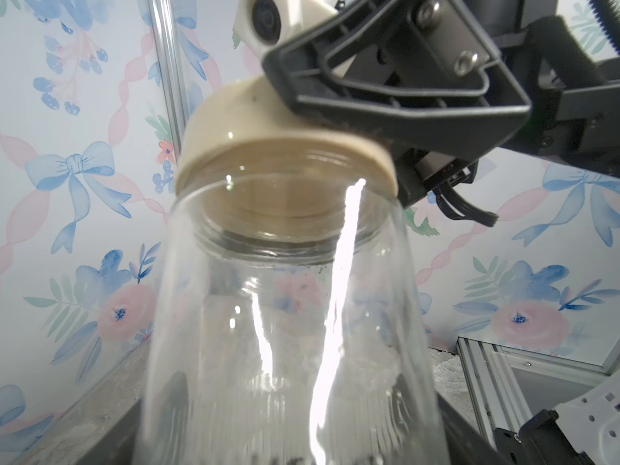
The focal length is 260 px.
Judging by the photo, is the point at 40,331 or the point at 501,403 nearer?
the point at 40,331

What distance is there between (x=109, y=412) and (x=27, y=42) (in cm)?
57.7

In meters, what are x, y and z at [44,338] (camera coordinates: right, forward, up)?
(-0.458, 0.428, -0.171)

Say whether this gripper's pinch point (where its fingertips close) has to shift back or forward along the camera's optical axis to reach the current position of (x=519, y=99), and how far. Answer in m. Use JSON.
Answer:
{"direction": "back", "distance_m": 0.017}

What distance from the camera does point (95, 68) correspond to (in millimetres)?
464

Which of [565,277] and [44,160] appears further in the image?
[565,277]

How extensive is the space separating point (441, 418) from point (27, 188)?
0.59 meters

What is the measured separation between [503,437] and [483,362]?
0.16 metres

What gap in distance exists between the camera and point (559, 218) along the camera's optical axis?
49.8 cm

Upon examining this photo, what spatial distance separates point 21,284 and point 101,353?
0.21 meters

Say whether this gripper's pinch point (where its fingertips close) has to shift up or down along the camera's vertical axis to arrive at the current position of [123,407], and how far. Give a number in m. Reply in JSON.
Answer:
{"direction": "down", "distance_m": 0.250}

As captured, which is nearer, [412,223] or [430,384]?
[430,384]

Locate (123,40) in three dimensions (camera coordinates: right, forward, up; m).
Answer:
(-0.367, 0.503, 0.352)

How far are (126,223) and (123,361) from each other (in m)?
0.28

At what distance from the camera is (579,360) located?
1.962 feet

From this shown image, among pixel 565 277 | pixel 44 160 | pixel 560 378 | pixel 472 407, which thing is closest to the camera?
pixel 44 160

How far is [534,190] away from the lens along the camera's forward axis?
1.610 feet

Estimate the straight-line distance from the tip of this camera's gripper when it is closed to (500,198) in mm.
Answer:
563

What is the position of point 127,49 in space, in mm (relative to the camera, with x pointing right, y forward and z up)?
(-367, 513, 344)

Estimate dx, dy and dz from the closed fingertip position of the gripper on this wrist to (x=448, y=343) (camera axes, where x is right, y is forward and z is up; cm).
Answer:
(35.0, 56.9, -21.2)

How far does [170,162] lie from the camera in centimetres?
65.0

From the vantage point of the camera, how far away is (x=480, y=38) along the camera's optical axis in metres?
0.08

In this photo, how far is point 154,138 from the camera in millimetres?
596

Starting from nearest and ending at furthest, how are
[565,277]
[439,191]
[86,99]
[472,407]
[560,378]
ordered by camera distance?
[439,191]
[86,99]
[472,407]
[565,277]
[560,378]

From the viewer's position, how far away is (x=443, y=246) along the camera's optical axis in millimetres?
569

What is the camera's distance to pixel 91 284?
49.7 centimetres
